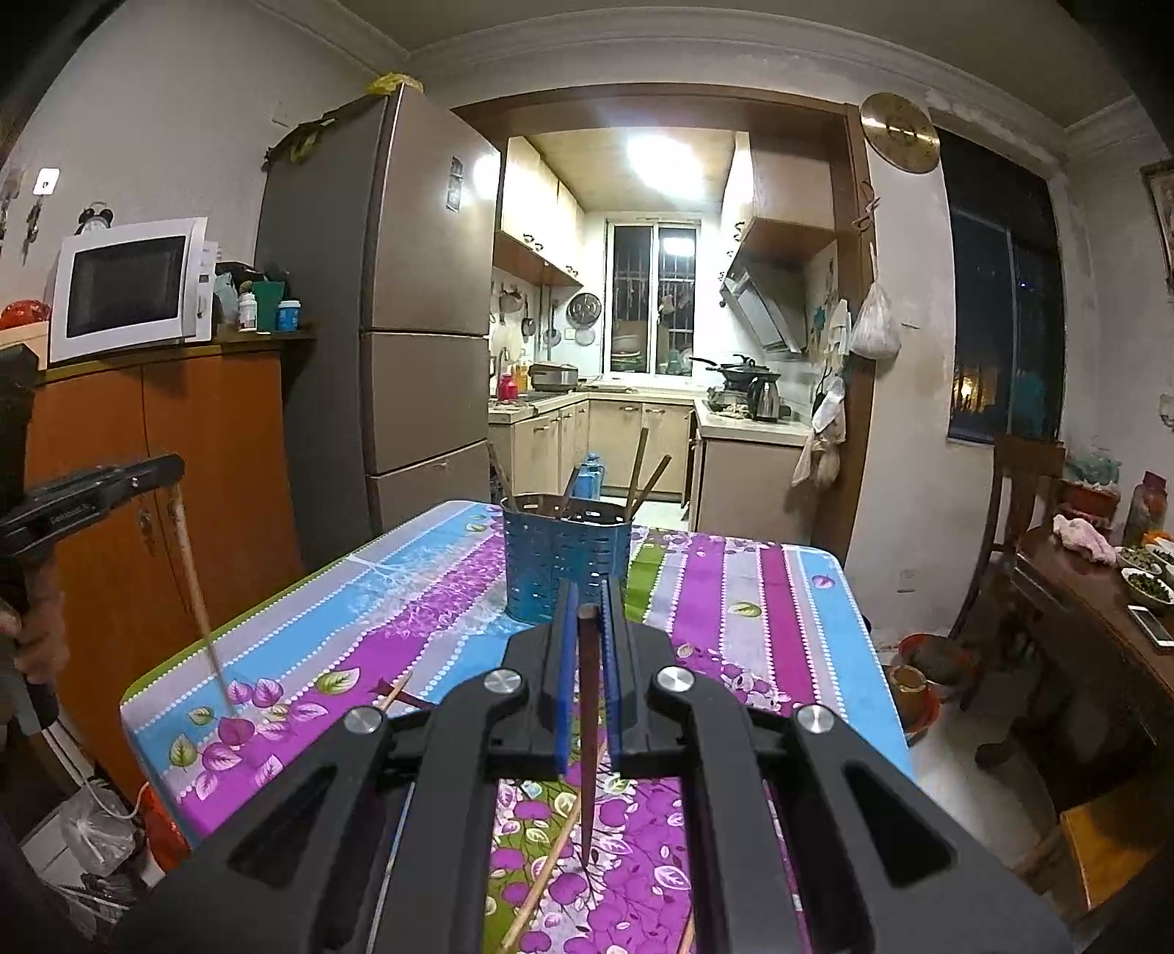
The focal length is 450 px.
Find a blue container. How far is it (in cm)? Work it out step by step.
Pixel: (585, 548)
Endpoints: (505, 559), (629, 559)
Span in pixels = 629 − 505 = 124 px
True span ≈ 14.5 cm
Depth = focal length × true span ÷ span in pixels = 450 × 14.5 ÷ 124 = 52.6 cm
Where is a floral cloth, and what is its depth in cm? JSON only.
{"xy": [760, 617], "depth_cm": 54.7}
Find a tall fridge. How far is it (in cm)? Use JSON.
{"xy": [376, 227], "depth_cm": 86.1}
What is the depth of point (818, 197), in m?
1.412
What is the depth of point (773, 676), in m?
0.429
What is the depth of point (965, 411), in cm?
127.7
